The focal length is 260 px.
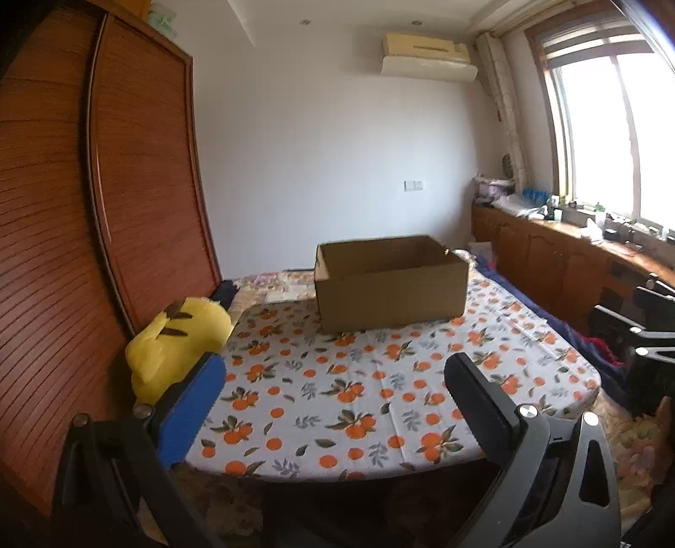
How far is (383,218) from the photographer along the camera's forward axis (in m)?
2.254

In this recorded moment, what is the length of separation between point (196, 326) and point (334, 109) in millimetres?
1999

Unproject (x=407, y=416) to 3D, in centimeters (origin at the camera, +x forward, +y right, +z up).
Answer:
(30.7, 9.4, -19.0)

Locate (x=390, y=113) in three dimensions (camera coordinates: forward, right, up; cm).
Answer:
(191.9, 45.6, 137.5)

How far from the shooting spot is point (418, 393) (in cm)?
34.3

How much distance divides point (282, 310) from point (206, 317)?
248mm

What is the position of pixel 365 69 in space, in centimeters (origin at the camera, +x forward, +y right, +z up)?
(175.5, 24.7, 176.7)

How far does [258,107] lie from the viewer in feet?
6.032

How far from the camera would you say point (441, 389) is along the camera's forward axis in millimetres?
340

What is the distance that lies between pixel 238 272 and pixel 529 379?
2.410m

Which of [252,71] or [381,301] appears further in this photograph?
[252,71]

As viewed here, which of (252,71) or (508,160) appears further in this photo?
(508,160)

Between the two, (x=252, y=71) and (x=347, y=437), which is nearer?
(x=347, y=437)

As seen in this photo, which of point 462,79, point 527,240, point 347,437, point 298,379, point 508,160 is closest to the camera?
point 347,437

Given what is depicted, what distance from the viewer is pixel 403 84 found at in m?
1.812

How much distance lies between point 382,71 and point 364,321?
215.9 cm

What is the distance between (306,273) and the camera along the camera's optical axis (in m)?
1.550

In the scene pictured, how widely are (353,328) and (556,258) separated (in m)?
1.513

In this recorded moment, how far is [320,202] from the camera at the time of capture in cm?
217.9

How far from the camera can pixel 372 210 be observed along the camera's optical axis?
7.305ft

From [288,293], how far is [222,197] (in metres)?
1.356

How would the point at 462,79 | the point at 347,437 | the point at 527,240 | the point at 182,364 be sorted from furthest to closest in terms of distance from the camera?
the point at 462,79 > the point at 527,240 > the point at 182,364 > the point at 347,437

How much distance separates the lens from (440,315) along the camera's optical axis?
50.9cm
